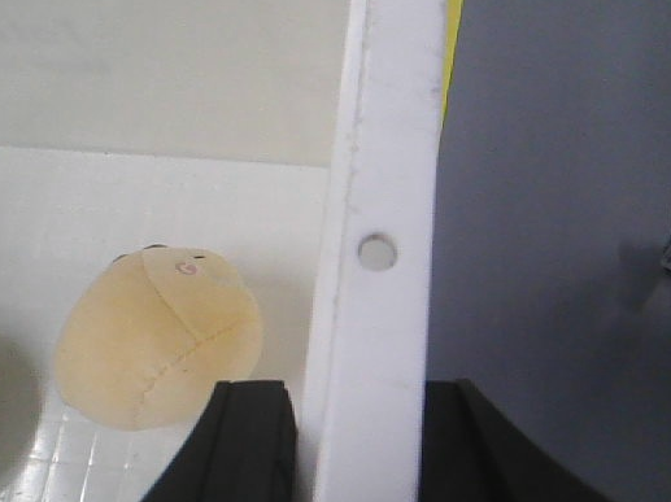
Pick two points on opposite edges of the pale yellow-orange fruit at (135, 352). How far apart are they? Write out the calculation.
Real size ≈ 8.9 cm
Edges: (69, 403), (238, 276)
Size in the image = √((238 - 69)² + (403 - 276)²) = 211 px
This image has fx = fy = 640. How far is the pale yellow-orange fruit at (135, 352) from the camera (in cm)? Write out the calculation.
Depth = focal length × real size / size in the image = 640 × 8.9 / 211 = 27.0 cm
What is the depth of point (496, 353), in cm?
115.3
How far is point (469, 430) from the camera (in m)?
0.093
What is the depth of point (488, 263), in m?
1.228
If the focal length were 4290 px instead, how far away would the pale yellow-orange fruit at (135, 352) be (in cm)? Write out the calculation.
Depth = focal length × real size / size in the image = 4290 × 8.9 / 211 = 181.0 cm
